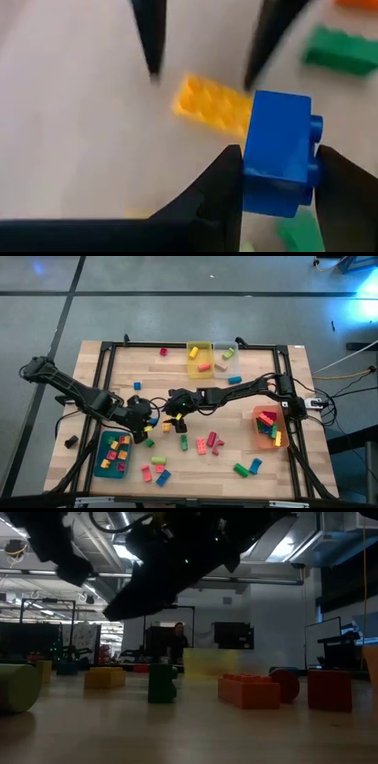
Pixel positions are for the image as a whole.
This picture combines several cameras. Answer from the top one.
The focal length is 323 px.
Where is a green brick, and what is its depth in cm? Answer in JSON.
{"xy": [345, 52], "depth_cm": 25.6}
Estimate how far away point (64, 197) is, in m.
0.233
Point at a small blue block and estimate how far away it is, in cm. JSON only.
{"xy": [280, 152], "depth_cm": 9.8}
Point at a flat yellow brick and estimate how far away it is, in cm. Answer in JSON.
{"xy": [211, 103], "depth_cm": 24.3}
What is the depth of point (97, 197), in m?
0.236
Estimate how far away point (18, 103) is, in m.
0.244
